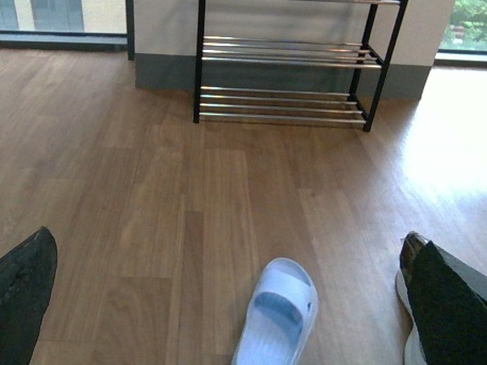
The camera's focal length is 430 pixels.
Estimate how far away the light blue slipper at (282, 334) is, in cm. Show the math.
Physical size ≈ 8.9 cm
Opposite edges: (246, 321), (305, 343)
Apparent size = √((305 − 246)² + (343 − 321)²) = 63 px
Depth = focal length × physical size ÷ apparent size = 430 × 8.9 ÷ 63 = 60.7 cm
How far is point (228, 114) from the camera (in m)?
1.238
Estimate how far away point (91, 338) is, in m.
0.628
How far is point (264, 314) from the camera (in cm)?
62.8
